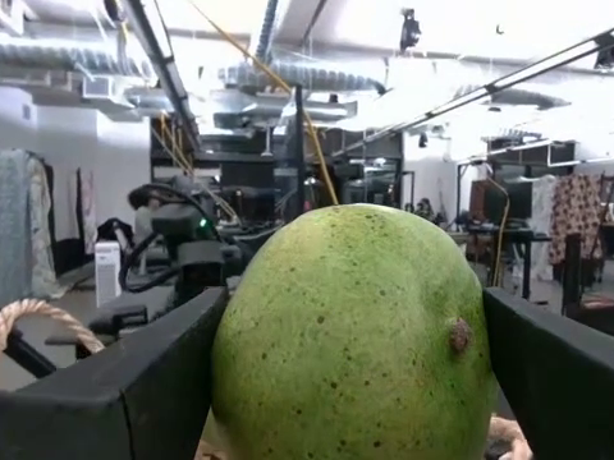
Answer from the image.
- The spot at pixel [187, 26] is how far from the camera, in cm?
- 442.6 cm.
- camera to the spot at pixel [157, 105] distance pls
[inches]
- 213.3 in.
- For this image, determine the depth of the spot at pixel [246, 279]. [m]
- 0.096 m.
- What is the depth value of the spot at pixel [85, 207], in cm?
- 540.0 cm.
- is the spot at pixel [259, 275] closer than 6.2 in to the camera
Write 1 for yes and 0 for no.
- 1
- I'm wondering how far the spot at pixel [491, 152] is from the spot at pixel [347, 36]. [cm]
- 232.7 cm.
